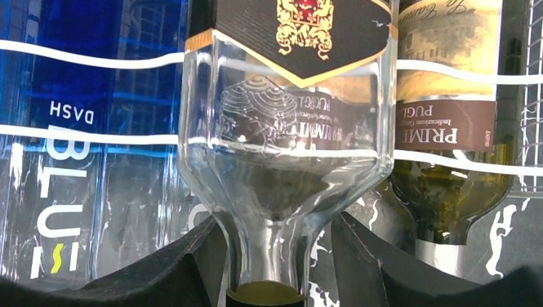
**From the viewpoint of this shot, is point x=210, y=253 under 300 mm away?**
Yes.

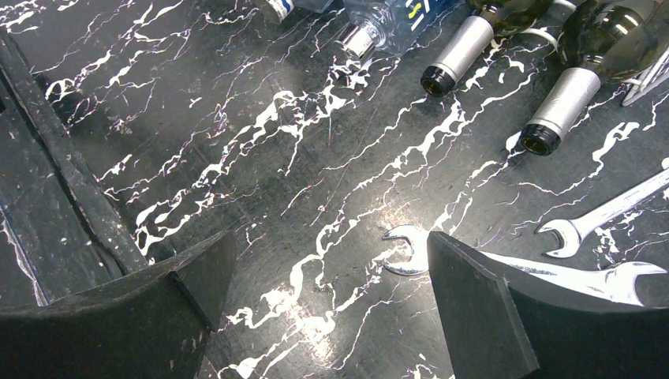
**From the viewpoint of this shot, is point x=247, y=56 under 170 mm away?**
No.

